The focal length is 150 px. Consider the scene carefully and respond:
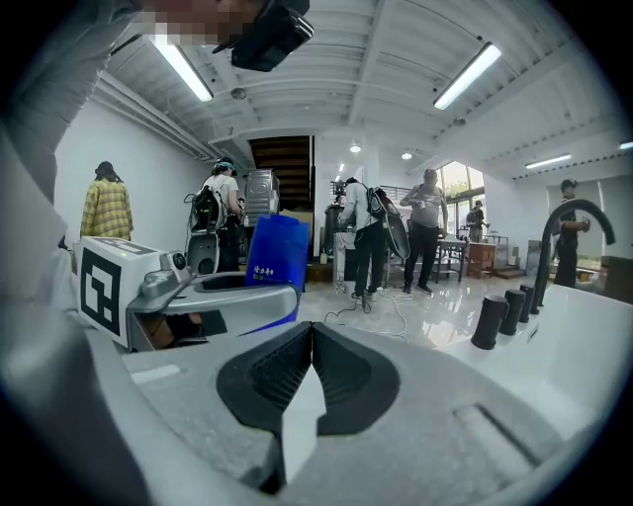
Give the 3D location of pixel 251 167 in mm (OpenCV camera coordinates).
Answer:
(-1711, -2296, 3672)

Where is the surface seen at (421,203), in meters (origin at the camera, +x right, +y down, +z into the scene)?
(1.407, -0.608, 1.638)

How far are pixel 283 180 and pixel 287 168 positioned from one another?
0.344 m

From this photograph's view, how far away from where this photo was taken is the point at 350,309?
1464 mm

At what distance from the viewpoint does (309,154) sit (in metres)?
2.883

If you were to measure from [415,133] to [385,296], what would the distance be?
3114 millimetres

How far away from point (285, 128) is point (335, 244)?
218.4 cm

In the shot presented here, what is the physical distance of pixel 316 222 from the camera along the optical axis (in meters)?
2.546

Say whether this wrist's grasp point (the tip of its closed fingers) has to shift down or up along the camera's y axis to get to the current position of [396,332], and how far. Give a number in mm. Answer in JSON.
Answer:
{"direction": "down", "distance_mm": 640}

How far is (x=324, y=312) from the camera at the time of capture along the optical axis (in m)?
1.413

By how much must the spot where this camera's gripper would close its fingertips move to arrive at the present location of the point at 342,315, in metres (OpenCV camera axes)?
(0.291, 0.585, 1.250)

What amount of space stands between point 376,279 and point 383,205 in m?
0.810

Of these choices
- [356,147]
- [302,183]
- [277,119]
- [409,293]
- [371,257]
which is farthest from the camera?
[302,183]

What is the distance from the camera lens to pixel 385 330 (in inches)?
43.12

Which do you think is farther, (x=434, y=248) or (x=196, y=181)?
(x=196, y=181)

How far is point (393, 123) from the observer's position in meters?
2.014

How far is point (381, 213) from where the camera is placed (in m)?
1.353

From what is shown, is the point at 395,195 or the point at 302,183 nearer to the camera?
the point at 302,183

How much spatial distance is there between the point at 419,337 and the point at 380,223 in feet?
3.579

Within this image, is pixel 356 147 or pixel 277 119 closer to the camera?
pixel 277 119

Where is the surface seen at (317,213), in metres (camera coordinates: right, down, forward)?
(0.085, -0.648, 2.636)

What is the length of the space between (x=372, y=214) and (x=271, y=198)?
6.101 feet

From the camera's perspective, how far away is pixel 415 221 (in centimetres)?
178.8

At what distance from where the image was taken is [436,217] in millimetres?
1642

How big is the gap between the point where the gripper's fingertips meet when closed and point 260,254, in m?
0.065

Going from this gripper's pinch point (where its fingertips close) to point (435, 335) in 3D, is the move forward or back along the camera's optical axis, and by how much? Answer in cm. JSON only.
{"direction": "forward", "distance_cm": 83.5}

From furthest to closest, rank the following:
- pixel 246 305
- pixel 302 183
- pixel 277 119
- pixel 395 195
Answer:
1. pixel 395 195
2. pixel 302 183
3. pixel 277 119
4. pixel 246 305
